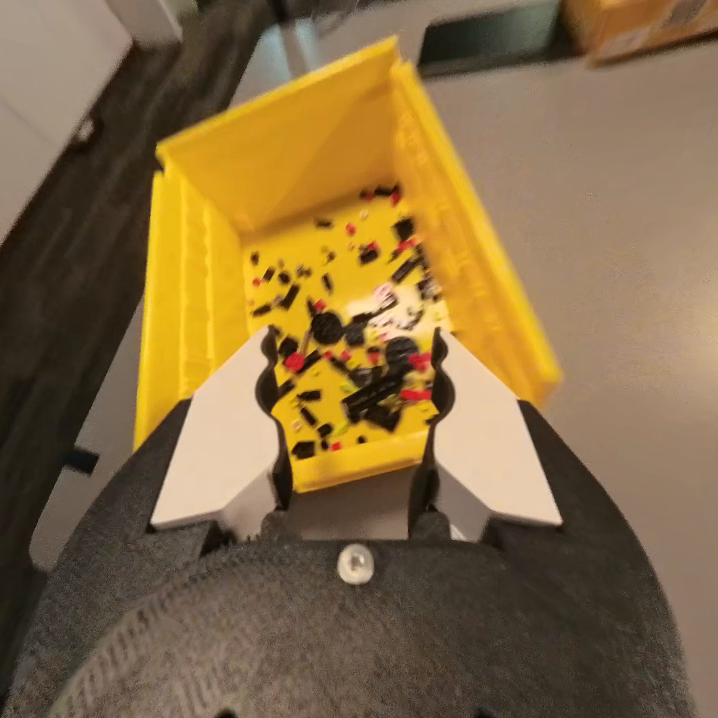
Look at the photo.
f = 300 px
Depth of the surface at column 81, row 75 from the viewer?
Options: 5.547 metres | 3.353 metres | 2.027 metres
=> 2.027 metres
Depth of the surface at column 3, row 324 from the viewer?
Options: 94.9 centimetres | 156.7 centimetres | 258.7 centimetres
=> 156.7 centimetres
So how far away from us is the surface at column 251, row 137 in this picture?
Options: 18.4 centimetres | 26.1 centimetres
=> 26.1 centimetres
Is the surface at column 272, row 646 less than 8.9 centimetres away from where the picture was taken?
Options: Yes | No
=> Yes
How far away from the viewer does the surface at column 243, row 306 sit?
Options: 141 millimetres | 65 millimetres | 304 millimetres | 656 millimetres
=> 304 millimetres
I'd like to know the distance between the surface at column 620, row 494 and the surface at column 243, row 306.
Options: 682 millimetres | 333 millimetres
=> 333 millimetres
